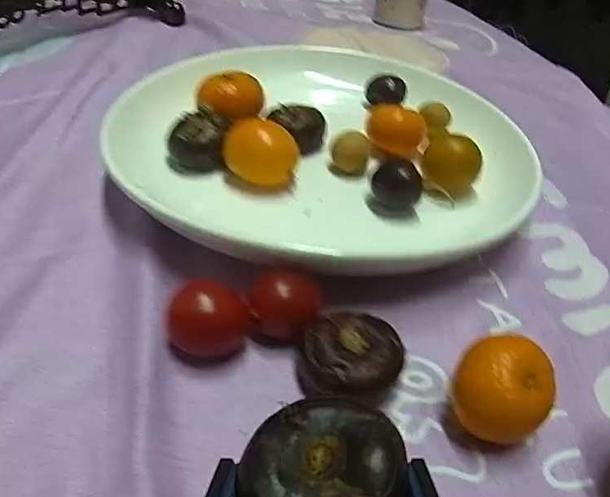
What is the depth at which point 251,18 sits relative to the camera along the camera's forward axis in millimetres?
565

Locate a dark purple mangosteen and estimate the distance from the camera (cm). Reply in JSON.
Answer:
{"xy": [322, 489], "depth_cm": 10.0}

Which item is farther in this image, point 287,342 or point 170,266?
point 170,266

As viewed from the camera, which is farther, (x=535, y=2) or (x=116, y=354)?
(x=535, y=2)

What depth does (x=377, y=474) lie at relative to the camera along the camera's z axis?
4.02 inches

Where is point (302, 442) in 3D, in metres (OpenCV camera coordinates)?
(-0.001, 0.044, 0.109)

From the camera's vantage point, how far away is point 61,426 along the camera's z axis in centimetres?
16.1

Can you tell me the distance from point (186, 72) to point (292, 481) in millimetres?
311

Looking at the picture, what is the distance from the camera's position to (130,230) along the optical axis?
250 mm

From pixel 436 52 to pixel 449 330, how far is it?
1.291 feet

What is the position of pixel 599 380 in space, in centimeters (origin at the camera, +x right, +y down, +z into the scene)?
(13.7, 5.6, 19.9)

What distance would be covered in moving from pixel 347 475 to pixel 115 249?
179 millimetres

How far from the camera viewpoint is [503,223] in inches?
8.89

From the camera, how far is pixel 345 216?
260mm

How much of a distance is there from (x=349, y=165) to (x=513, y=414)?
17.2cm

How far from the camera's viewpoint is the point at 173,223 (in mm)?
207

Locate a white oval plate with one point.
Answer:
(320, 233)

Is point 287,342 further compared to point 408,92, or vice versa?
point 408,92

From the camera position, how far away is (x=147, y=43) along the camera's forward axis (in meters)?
0.494
